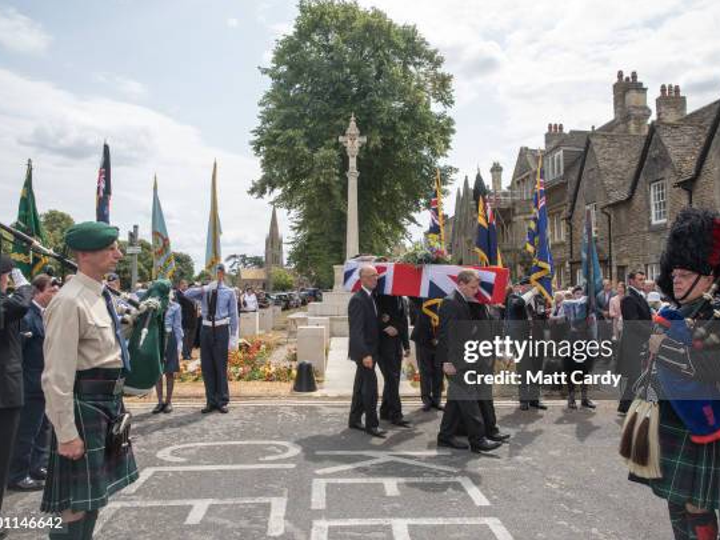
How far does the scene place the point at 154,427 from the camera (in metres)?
8.18

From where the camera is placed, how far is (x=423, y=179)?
105 feet

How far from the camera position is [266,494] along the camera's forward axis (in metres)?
5.39

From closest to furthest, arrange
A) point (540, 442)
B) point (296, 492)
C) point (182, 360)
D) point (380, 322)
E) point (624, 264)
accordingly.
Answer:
point (296, 492) < point (540, 442) < point (380, 322) < point (182, 360) < point (624, 264)

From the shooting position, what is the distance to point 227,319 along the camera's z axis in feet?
30.9

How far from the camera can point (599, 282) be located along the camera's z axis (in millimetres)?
11053

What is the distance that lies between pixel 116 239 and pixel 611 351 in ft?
37.6

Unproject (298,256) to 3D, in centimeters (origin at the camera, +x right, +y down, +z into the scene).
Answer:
(-377, -82, 3579)

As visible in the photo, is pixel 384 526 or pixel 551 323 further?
pixel 551 323

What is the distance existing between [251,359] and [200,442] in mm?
6466

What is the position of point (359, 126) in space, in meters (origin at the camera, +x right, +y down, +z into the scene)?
(-0.03, -7.43, 30.20)

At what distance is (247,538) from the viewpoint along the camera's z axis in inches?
173

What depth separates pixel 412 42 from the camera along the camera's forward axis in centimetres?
3273

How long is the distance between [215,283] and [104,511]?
16.1 ft

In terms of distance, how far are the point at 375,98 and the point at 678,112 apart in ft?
49.0

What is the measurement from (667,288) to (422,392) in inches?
253

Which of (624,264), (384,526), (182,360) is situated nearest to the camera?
(384,526)

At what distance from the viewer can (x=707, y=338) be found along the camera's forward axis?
9.74 ft

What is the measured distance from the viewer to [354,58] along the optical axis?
1198 inches

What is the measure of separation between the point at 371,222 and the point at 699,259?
29735mm

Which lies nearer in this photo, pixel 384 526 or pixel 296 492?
pixel 384 526

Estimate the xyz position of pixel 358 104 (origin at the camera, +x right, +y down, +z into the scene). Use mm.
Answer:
(-97, -8530, 30205)

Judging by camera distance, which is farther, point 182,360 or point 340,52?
point 340,52
